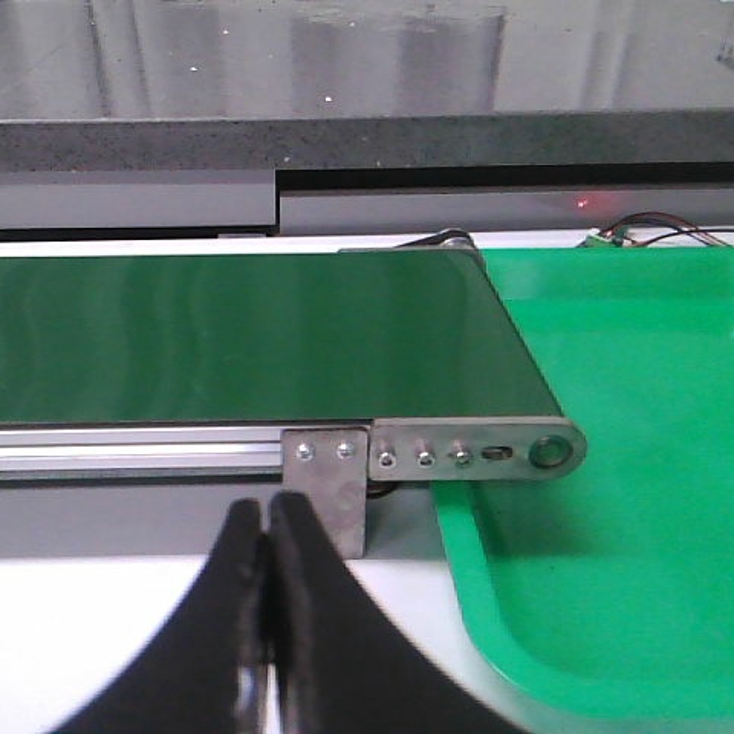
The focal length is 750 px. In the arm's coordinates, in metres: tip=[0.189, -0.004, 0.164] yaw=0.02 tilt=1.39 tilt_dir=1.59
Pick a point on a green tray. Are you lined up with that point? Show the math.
Green tray: pixel (606, 580)
Where the gripper would land if lowered straight down: below the picture
Offset right in the picture ≈ 0.134 m
Offset up in the picture ≈ 0.131 m
Picture right, in the arm's axes = (cos(yaw), sin(yaw)) = (cos(0.02), sin(0.02)) = (1.000, 0.020)
Picture up, in the arm's axes = (-sin(yaw), cos(yaw)) = (-0.020, 1.000)
Move = offset right * picture right + offset up * picture up = 0.134 * (1.000, 0.020) + 0.131 * (-0.020, 1.000) = (0.131, 0.134) m
Target = tip + move = (0.189, -0.004) + (0.131, 0.134) = (0.320, 0.130) m
Length of the move = sqrt(0.131^2 + 0.134^2) = 0.187 m
Lined up (within 0.02 m)? 0.187 >= 0.02, so no
